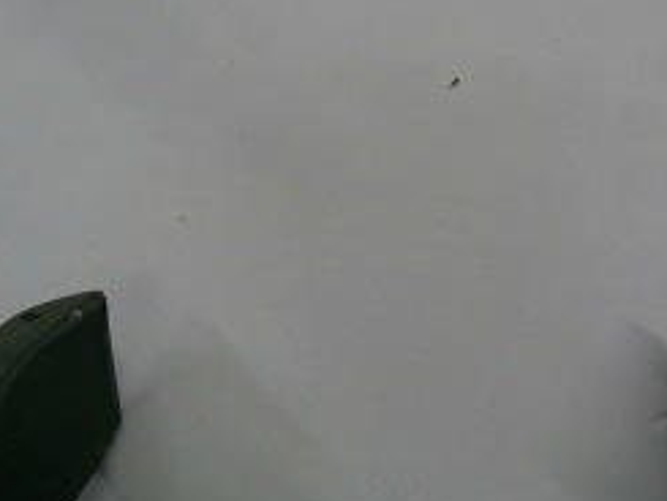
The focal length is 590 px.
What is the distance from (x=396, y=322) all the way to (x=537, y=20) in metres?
0.081

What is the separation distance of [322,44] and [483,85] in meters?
0.036

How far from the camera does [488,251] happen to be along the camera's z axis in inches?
4.24

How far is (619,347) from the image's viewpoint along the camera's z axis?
0.322ft

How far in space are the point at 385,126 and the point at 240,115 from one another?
0.098 feet

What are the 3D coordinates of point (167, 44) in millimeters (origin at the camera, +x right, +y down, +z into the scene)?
(-37, -46, 135)

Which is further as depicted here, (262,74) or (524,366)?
(262,74)

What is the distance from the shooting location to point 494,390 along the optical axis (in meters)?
0.096

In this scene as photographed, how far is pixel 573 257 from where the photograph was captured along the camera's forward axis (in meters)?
0.107

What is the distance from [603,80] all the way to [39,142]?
0.389 feet

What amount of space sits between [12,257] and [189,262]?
33 millimetres

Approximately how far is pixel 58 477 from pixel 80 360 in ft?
0.047

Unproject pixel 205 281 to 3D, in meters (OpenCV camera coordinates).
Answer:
(-0.023, 0.006, 0.107)

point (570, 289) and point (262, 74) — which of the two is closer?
point (570, 289)

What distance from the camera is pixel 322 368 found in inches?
3.87

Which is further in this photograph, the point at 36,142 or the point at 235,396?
the point at 36,142

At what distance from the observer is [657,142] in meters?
0.118

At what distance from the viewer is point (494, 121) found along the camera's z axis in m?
0.122

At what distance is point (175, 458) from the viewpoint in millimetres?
92

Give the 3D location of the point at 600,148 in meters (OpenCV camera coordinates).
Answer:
(0.054, -0.020, 0.118)

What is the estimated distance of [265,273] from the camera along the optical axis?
0.107m
